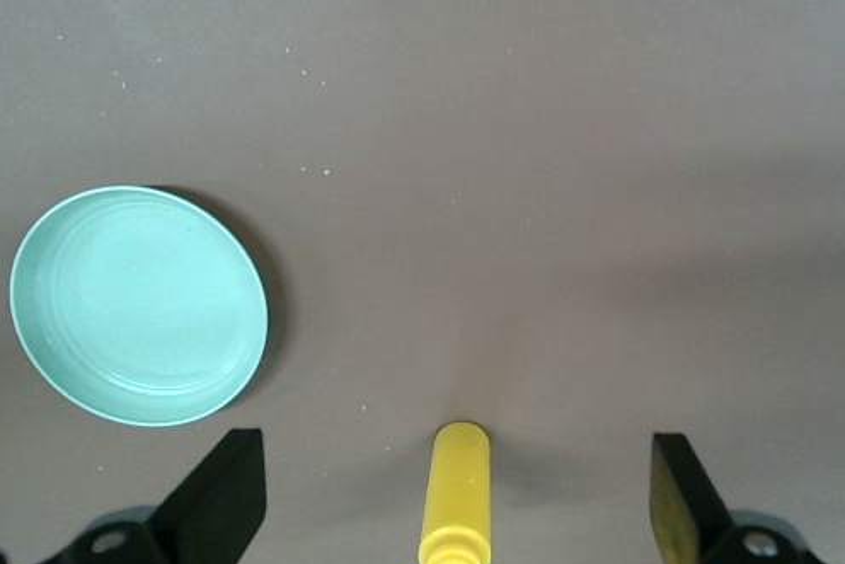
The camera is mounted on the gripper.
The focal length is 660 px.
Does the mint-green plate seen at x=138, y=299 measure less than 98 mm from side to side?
No
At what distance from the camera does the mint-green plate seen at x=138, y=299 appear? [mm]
Approximately 531 mm.
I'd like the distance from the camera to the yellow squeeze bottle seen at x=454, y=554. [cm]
Maybe 40.7 cm.
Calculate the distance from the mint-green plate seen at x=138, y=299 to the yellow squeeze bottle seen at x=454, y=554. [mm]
It comes to 326 mm.
